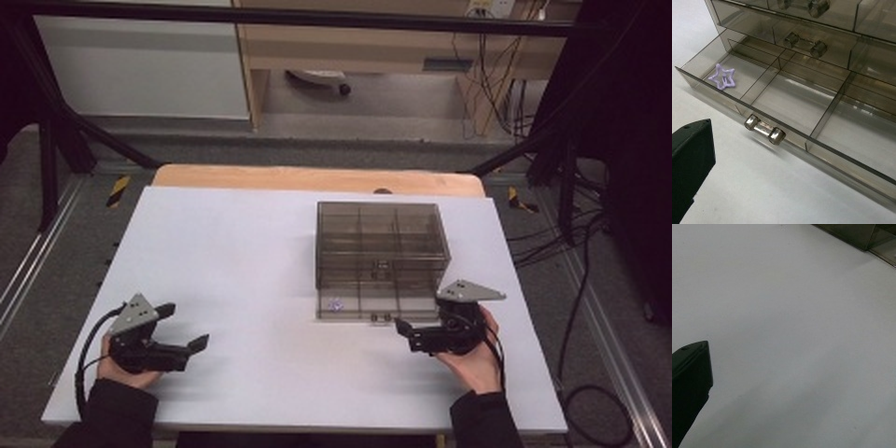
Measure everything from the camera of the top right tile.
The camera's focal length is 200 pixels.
**Question:** Depth to the drawer at (804, 107), please. In cm, please. Number only.
**Answer:** 18.8

**Question:** When you look at this photo, can you tell me which of the two, the lilac star clip at (722, 78) or the spot at (692, 186), is positioned farther away from the camera that took it?
**Answer:** lilac star clip at (722, 78)

**Question:** how far is it the lilac star clip at (722, 78) to the drawer at (804, 107)
In cm, please. Number only.
**Answer:** 9.9

**Question:** distance from camera to the spot at (803, 135) (cm)? Number only.
**Answer:** 14.1

**Question:** Tell me which of the spot at (856, 125) and the spot at (718, 23) is more distant from the lens.
**Answer:** spot at (718, 23)

**Question:** Find the distance between the spot at (877, 56) and the camera. In cm, please. Number only.
**Answer:** 13.4

**Question:** Judge whether the spot at (720, 20) lies more than 9 centimetres away from the camera. True or false?
**Answer:** true

**Question:** Please estimate how far the spot at (718, 23) lies from the spot at (692, 186). In cm, please. Number only.
**Answer:** 18.9

